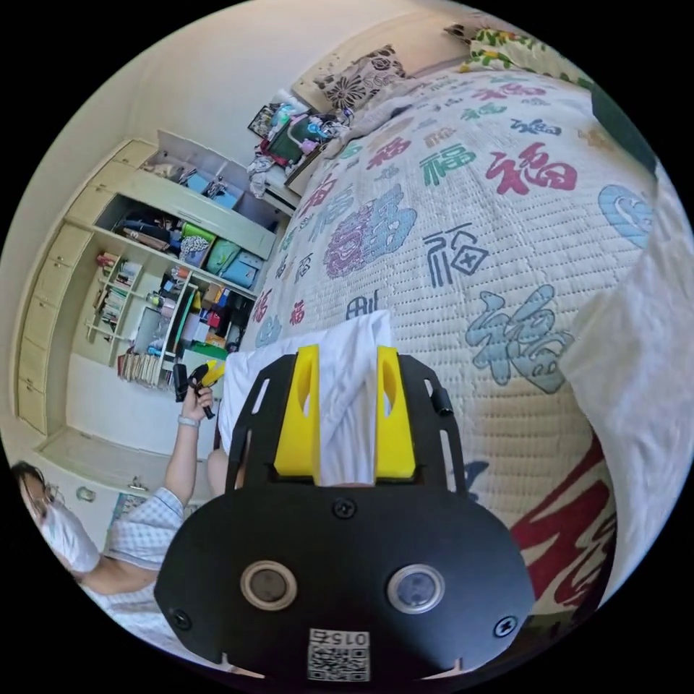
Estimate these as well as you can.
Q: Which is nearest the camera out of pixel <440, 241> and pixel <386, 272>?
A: pixel <440, 241>
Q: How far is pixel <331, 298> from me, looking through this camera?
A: 32.9 cm
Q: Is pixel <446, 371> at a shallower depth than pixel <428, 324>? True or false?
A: true
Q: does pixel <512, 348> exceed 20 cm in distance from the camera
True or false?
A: false
